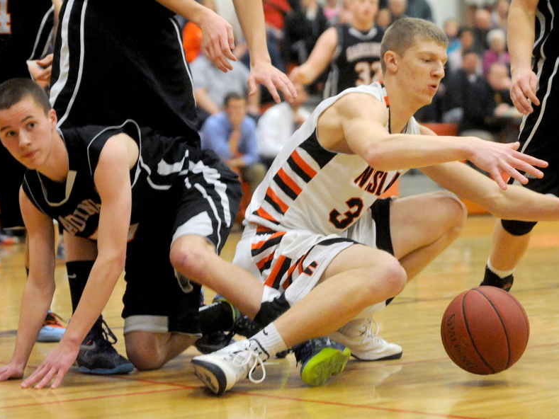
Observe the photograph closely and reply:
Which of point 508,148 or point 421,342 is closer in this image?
point 508,148

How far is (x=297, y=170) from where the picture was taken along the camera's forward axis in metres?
3.69

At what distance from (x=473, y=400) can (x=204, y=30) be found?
5.70 feet

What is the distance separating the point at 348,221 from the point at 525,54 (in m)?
1.20

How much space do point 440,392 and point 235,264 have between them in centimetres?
108

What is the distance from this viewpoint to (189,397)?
3050 mm

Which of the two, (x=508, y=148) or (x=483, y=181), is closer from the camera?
(x=508, y=148)

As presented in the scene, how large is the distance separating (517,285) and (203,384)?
3184 millimetres

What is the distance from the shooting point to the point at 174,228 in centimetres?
368

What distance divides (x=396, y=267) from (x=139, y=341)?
118 centimetres

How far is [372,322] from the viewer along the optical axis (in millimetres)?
3768

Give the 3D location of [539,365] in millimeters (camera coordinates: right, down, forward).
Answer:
(1022, 614, 3405)

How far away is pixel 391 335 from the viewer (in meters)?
4.24

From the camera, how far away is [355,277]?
321cm

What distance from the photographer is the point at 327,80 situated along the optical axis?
27.5 ft

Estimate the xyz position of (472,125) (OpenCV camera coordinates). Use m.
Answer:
(2.83, -1.23, 12.70)

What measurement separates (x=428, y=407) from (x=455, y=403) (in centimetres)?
10

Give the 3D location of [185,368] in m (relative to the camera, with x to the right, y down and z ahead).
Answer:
(-0.40, 0.68, 3.71)

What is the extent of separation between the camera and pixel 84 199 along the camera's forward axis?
3483 mm

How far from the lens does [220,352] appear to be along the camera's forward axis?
10.2ft
